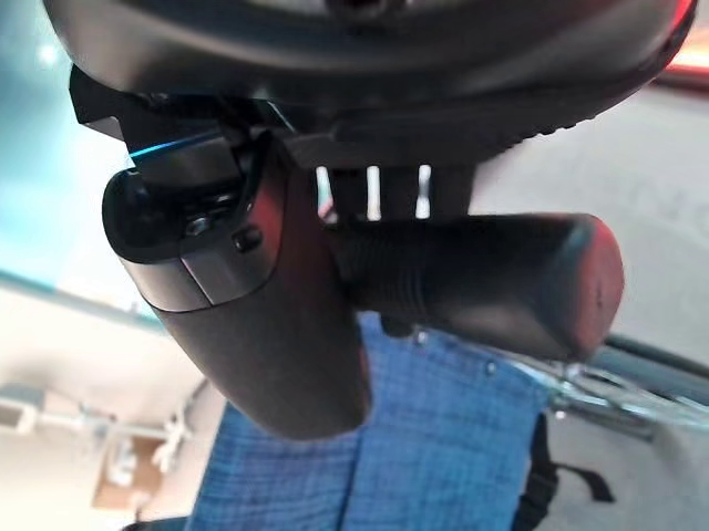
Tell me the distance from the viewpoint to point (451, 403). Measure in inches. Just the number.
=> 10.2
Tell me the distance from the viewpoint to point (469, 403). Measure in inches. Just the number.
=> 10.8
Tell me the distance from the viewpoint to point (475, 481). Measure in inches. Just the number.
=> 10.9
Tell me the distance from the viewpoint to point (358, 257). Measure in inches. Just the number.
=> 3.4
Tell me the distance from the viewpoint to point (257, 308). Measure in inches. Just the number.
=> 2.4
